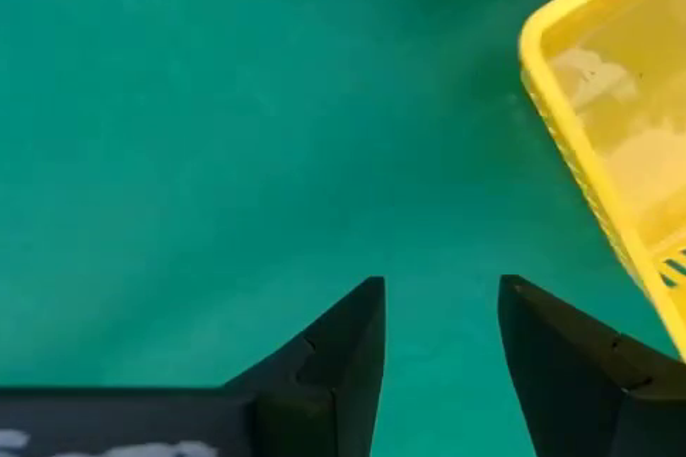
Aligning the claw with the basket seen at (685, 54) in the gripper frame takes 9.2 cm right and 5.2 cm up.
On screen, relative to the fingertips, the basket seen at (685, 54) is higher.
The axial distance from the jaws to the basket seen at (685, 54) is 7.7 cm.
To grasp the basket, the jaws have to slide right.
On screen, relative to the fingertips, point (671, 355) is lower.
